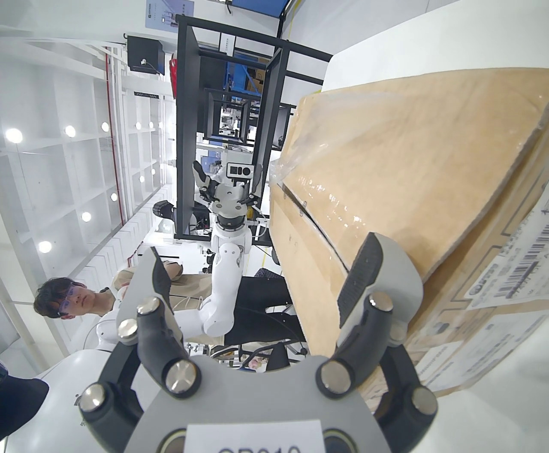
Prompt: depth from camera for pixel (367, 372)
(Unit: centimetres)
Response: 6.0 centimetres.

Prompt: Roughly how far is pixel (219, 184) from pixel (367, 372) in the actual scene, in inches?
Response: 15.6 inches.

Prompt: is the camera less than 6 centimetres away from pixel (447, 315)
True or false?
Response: False.

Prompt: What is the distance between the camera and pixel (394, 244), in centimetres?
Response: 8.8 centimetres.

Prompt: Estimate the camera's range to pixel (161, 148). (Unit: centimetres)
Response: 516.0 centimetres.

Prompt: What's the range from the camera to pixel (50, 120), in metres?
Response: 3.064 metres.

